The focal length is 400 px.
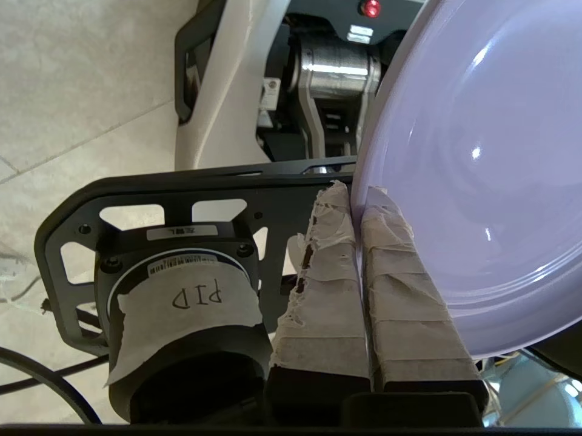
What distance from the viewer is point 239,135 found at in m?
0.714

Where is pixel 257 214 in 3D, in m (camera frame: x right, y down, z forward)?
(-0.021, -0.003, 0.266)

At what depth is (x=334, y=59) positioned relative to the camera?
2.354ft

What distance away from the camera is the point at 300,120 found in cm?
81.4

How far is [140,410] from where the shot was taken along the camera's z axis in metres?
0.188

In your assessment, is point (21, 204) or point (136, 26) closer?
point (136, 26)

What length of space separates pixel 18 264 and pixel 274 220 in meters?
1.030

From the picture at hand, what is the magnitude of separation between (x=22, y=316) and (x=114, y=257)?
46.40 inches

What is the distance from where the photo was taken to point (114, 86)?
83.4 cm

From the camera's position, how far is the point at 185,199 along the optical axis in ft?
0.794

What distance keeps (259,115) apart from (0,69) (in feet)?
1.581

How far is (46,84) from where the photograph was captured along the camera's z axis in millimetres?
797

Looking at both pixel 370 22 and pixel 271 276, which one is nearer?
pixel 271 276

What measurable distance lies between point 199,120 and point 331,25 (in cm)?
27.0

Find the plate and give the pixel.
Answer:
[532,157]

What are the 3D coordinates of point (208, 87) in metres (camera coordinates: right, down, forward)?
(-0.132, -0.213, 0.653)

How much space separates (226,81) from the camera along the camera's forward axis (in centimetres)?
63.8
